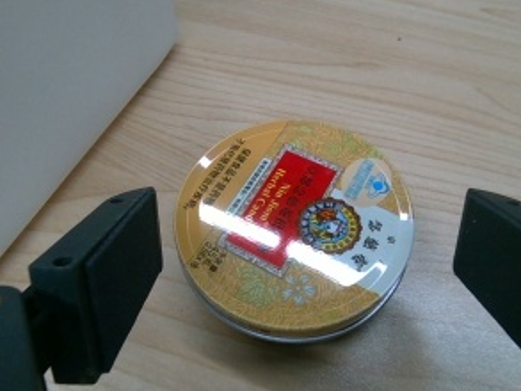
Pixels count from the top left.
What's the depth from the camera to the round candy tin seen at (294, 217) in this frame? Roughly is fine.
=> About 11 cm
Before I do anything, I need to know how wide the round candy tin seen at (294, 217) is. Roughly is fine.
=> About 7 cm
